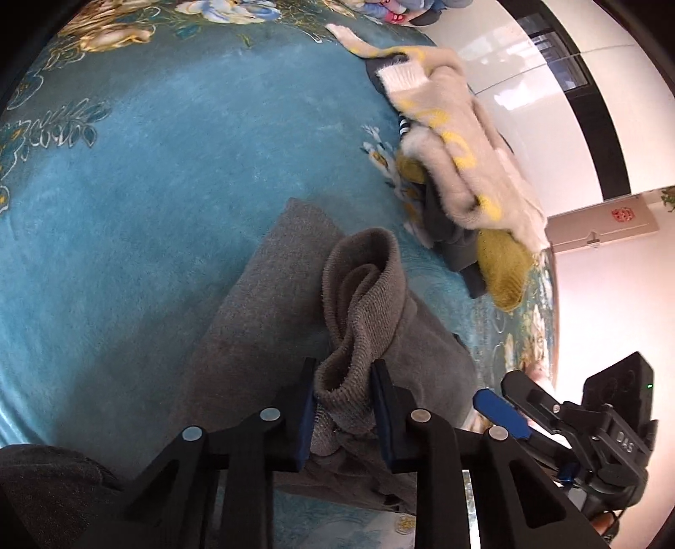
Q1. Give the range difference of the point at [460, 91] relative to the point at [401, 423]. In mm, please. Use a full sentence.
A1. Seen from the camera, the point at [460, 91] lies further off than the point at [401, 423] by about 203 millimetres.

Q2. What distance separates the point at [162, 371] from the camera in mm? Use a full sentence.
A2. The picture puts the point at [162, 371] at a depth of 127 millimetres.

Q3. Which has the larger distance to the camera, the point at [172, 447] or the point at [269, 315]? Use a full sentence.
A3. Comparing the point at [172, 447] with the point at [269, 315], the object at greater depth is the point at [269, 315].

